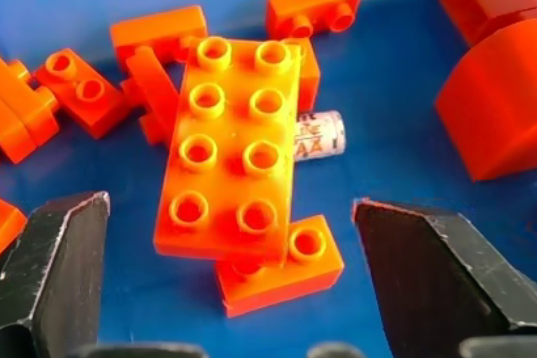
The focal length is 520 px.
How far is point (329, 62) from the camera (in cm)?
18.2
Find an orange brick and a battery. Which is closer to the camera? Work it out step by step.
Orange brick: at (250, 286), depth: about 13.2 cm
Battery: at (321, 131), depth: about 15.8 cm
Depths: 13.2 < 15.8
Closer: orange brick
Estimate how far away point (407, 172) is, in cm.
16.1
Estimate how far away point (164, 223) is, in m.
0.117
